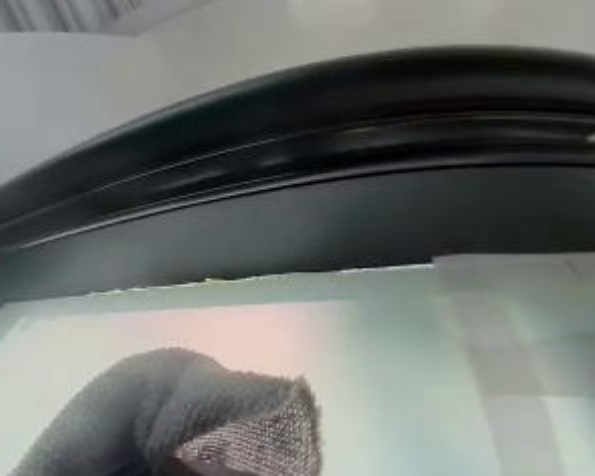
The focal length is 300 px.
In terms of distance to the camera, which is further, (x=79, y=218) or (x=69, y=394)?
(x=79, y=218)

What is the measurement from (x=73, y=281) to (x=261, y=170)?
0.183 metres

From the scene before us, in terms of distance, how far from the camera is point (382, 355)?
152mm

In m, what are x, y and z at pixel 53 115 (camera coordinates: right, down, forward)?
(-0.420, -0.262, 0.449)

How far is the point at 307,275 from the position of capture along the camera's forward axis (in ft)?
0.687

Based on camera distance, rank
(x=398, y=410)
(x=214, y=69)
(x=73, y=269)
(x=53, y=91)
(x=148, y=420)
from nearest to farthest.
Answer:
(x=148, y=420) < (x=398, y=410) < (x=73, y=269) < (x=53, y=91) < (x=214, y=69)

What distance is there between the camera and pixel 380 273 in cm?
20.5

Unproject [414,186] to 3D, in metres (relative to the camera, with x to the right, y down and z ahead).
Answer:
(0.061, -0.027, 0.174)

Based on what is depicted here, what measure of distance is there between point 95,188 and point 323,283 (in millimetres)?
159

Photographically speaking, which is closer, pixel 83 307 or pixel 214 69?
pixel 83 307

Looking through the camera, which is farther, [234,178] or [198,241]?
[198,241]

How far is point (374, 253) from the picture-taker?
20.0 centimetres

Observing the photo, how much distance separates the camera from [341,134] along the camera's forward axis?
0.525ft

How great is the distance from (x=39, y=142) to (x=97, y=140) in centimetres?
39.0

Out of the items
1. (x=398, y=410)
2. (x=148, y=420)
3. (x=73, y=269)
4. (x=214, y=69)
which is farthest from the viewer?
(x=214, y=69)

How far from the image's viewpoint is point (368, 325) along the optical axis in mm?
170

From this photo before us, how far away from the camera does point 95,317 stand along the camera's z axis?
0.188 meters

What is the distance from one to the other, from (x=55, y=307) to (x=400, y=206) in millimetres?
272

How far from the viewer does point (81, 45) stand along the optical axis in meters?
0.569

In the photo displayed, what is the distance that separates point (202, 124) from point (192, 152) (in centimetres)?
1.8

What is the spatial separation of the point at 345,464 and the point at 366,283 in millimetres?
112

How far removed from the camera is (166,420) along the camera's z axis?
0.086 meters

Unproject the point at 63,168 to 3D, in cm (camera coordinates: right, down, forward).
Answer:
(-15.4, -5.8, 17.3)
